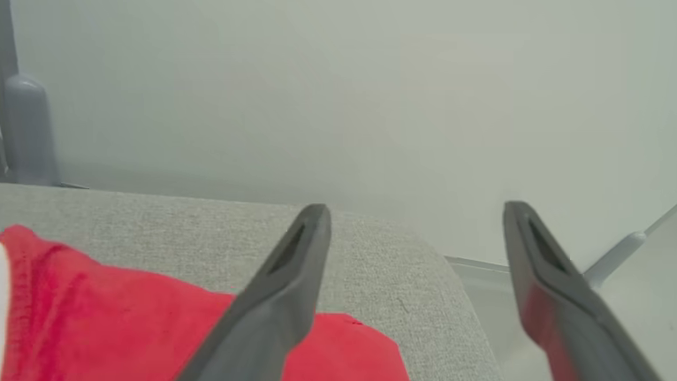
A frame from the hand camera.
Question: From the camera's viewpoint, is the garment near (83, 359) closer in than the surface at (627, 92)?
[A] Yes
[B] No
Answer: A

Question: Report the depth value at the surface at (403, 238).
[A] 37.0cm
[B] 18.3cm
[C] 74.8cm
Answer: A

Question: From the camera's point of view, which is nearer: the surface at (190, 298) or the surface at (573, 324)?
[A] the surface at (190, 298)
[B] the surface at (573, 324)
Answer: B

